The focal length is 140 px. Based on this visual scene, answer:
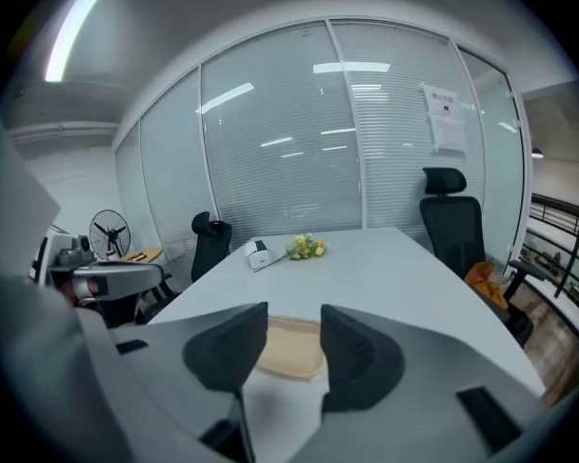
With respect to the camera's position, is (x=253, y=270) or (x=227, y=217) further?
(x=227, y=217)

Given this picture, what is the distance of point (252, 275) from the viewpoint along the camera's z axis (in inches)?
22.11

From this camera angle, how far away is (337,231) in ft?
2.911

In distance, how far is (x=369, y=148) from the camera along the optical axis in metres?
0.721

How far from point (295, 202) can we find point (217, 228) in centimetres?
58.7

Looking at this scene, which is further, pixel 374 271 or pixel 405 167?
pixel 405 167

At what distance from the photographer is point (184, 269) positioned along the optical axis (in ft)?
4.933

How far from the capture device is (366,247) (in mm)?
620

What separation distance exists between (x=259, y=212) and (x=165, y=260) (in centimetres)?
163.9

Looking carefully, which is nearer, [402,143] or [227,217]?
[402,143]

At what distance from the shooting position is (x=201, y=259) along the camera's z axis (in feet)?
3.343

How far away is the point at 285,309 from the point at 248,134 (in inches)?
41.04

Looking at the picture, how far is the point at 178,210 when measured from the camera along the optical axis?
1223 mm

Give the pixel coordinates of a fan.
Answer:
(109, 239)

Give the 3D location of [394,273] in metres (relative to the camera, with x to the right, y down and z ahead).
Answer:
(0.352, 0.142, 0.403)

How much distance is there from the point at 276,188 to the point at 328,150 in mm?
403

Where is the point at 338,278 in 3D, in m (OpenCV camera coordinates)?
(0.164, 0.159, 0.453)

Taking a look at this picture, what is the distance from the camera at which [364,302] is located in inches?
13.06

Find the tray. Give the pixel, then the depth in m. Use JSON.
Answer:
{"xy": [290, 359], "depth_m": 0.229}
